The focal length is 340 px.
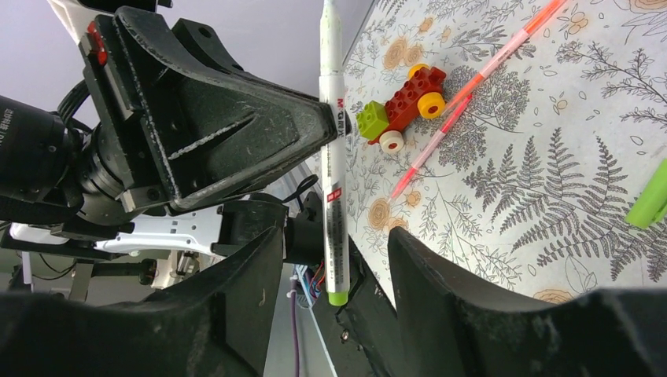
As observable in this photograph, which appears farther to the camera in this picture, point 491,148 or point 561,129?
point 491,148

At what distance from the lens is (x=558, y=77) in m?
0.27

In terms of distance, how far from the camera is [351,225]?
45.6cm

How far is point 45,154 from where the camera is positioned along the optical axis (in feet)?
0.62

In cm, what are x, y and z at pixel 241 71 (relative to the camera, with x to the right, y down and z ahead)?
(-4.9, -6.2, 17.3)

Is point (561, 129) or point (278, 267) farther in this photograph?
point (561, 129)

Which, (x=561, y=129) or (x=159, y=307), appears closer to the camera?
(x=159, y=307)

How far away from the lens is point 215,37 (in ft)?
0.64

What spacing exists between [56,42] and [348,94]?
1.453 ft

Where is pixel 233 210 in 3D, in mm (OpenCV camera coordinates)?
(-124, 22, 408)

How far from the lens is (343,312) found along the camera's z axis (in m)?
0.42

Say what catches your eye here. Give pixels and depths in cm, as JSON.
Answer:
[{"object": "red toy car", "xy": [402, 103], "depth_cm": 37.2}]

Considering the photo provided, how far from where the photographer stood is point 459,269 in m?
0.10

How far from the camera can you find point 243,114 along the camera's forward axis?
147mm

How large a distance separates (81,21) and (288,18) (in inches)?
19.05

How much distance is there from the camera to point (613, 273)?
0.692 feet

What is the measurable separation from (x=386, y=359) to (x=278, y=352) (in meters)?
0.26

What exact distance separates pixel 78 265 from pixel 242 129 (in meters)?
0.77
